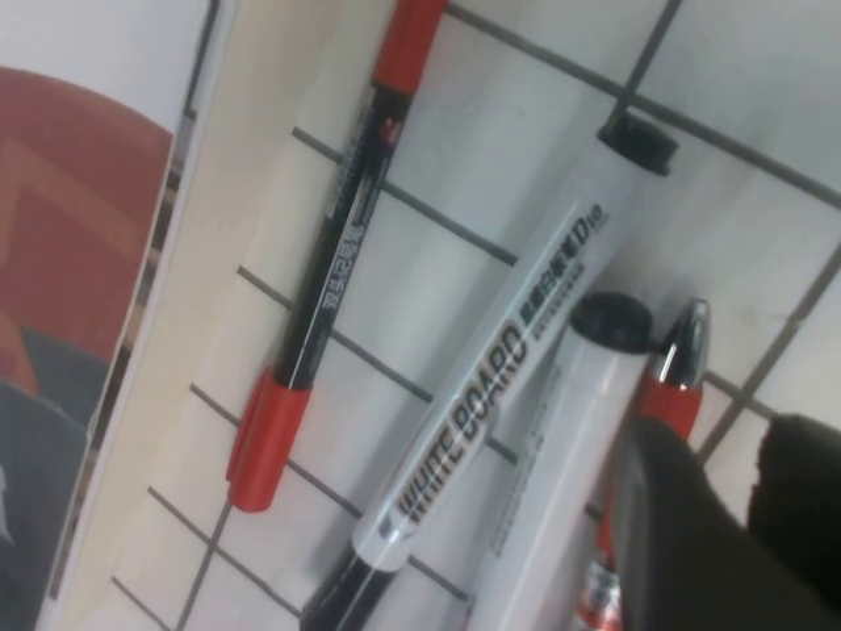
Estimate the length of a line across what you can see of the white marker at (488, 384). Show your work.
Real size: about 1.4 cm
Endpoints: (456, 363), (511, 399)
Apparent size = sqrt((511 - 456)^2 + (399 - 363)^2) = 66 px
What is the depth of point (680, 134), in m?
0.15
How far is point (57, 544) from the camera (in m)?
0.21
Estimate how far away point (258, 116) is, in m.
0.18
